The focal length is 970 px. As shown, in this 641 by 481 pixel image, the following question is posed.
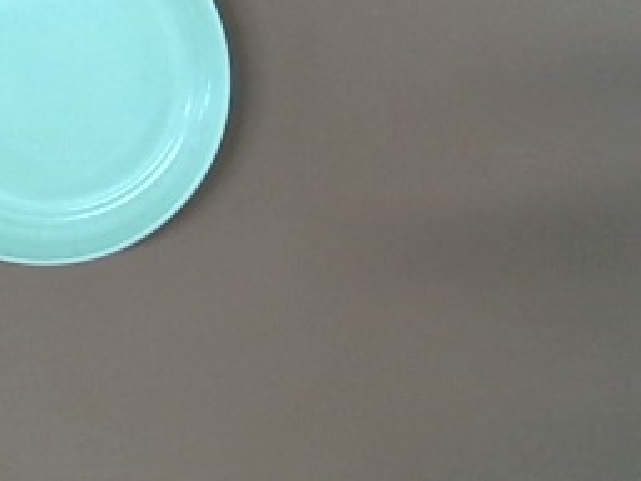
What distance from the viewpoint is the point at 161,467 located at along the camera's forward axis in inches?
23.01

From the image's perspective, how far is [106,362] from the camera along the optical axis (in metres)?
0.559

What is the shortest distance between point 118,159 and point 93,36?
0.067 meters

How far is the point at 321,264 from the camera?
0.551 m

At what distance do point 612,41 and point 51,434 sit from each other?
0.386 meters

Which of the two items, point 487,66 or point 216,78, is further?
point 487,66

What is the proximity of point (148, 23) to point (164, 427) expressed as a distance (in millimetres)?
237

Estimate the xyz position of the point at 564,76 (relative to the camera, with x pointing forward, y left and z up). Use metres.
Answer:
(0.529, -0.129, 0.088)

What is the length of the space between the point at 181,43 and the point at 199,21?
1.8 cm

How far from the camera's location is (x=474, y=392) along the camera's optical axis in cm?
58.6

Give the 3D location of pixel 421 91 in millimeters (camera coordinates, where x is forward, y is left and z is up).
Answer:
(525, -53, 80)

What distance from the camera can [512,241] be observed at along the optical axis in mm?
557

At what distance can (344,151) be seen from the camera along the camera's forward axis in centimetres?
53.2

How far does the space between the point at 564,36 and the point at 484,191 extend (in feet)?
0.305

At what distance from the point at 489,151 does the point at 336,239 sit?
0.096 meters

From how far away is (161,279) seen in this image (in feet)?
1.791

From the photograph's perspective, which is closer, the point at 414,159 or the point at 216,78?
the point at 216,78

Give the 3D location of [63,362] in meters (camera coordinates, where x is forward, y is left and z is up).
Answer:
(0.557, 0.149, -0.070)

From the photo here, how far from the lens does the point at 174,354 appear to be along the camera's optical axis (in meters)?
0.561

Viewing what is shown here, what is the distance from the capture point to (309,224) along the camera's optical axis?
54.3cm
